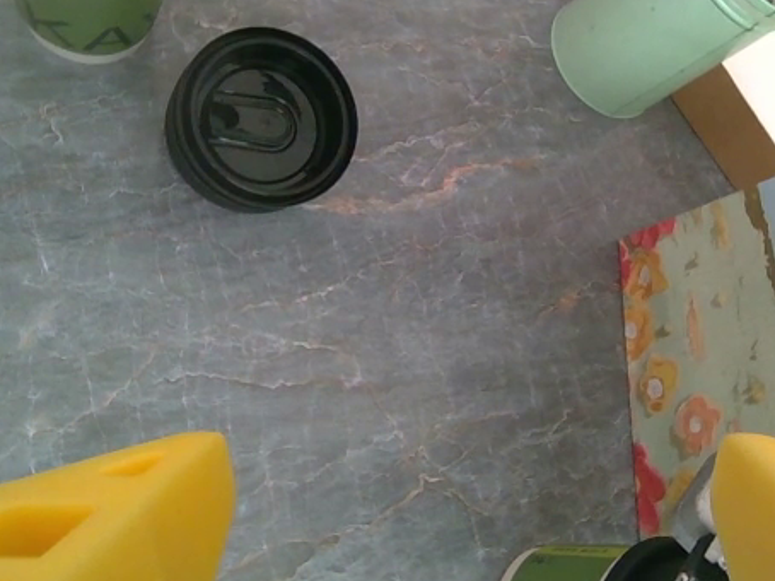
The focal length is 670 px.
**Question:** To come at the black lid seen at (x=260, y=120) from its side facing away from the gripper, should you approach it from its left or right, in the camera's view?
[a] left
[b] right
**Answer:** a

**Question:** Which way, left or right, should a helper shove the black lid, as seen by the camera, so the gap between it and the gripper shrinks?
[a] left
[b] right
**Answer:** b

